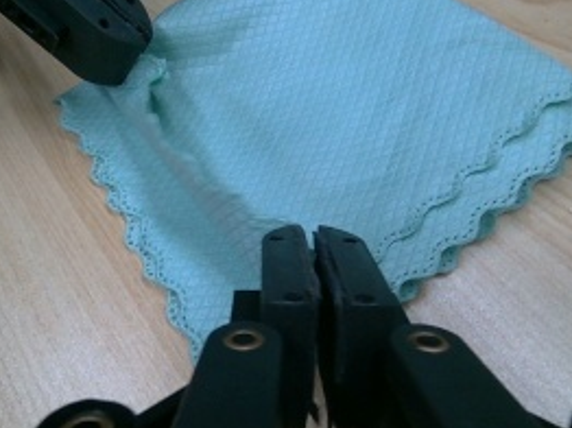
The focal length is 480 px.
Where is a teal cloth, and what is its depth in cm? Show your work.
Position in the image: (352, 110)
Edges: (127, 242), (506, 31)
Size in pixels = sqrt((506 - 127)^2 + (242 - 31)^2) = 434 px
Real size ≈ 12.5 cm
Distance from the camera = focal length * real size / size in pixels = 480 * 12.5 / 434 = 13.8 cm
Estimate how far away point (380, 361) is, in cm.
7.5
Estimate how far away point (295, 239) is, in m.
0.10
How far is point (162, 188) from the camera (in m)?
0.13
